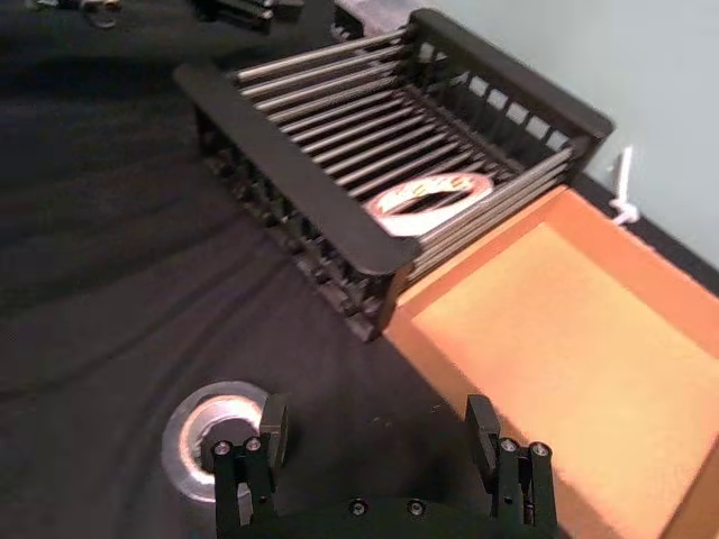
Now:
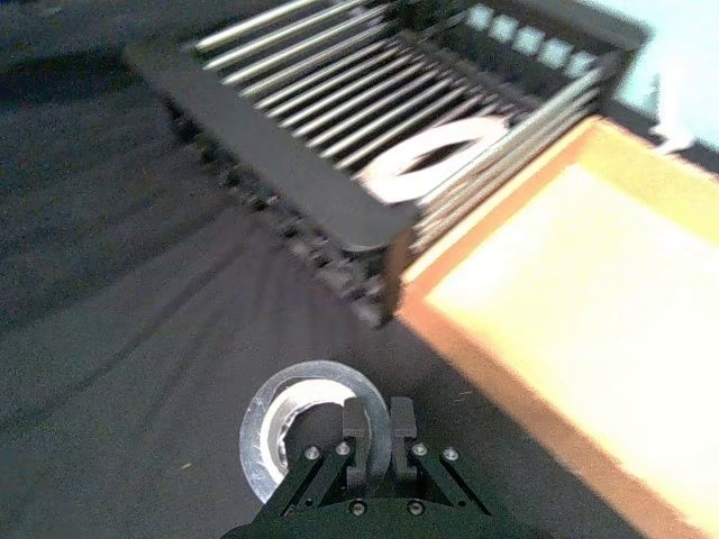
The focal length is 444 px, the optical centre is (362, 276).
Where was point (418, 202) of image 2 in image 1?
[420, 240]
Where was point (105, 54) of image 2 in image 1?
[134, 62]
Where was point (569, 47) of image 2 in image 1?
[548, 126]
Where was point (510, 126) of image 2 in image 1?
[495, 183]
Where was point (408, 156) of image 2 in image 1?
[407, 196]
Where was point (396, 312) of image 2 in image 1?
[384, 331]
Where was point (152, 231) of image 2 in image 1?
[168, 232]
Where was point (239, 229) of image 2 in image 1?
[249, 241]
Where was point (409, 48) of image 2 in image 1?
[413, 101]
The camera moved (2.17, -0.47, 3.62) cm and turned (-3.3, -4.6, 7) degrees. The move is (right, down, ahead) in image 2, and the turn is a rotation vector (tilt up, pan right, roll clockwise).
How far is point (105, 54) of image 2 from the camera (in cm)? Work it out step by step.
Same point in image 1: (134, 62)
Lens distortion: small
With the camera's turn undone = (134, 62) rotated by (3.3, 4.6, -7) degrees = (147, 66)
Parallax in x = 147 − 105 = 42 px
Pixels from centre = 147 − 362 = -215 px
Depth = (focal length × move right − pixels from centre × move ahead) ÷ parallax = (444 × 2.17 − (-215) × 3.62) ÷ 42 = (963.48 − (-778.3)) ÷ 42 = 1741.78 ÷ 42 = 41.5 cm
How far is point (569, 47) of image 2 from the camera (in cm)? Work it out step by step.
Same point in image 1: (548, 126)
Lens distortion: small
With the camera's turn undone = (548, 126) rotated by (3.3, 4.6, -7) degrees = (574, 65)
Parallax in y = 65 − 47 = 18 px
Pixels from centre = 65 − 276 = -211 px
Depth = (focal length × move down − pixels from centre × move ahead) ÷ parallax = (444 × (-0.47) − (-211) × 3.62) ÷ 18 = (-208.68 − (-763.82)) ÷ 18 = 555.14 ÷ 18 = 30.8 cm
